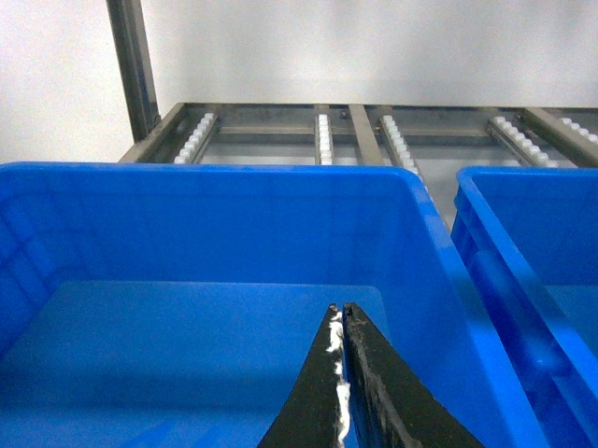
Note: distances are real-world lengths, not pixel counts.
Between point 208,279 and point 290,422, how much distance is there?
0.416 m

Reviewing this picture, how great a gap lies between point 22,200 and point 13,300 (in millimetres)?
106

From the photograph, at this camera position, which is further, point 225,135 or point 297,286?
point 225,135

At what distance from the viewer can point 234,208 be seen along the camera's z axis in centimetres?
39.8

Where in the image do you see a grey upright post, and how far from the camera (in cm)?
(130, 65), 76.8 cm

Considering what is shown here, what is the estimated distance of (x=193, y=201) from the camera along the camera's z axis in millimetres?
394

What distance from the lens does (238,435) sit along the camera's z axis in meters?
0.334

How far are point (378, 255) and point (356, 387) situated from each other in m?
0.346

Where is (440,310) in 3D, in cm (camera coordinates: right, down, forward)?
(9.6, 5.6, 27.5)

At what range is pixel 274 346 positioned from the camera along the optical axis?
1.314 ft

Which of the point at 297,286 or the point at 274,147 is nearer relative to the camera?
the point at 297,286

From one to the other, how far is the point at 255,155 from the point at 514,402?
94.0 centimetres

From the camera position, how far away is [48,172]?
378 millimetres

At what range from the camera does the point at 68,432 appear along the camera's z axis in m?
0.336

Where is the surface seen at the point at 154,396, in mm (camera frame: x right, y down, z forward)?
(-148, 157, 362)

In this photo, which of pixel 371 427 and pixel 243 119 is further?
pixel 243 119

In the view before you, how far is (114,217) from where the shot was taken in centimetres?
40.7

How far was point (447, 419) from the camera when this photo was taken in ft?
0.209
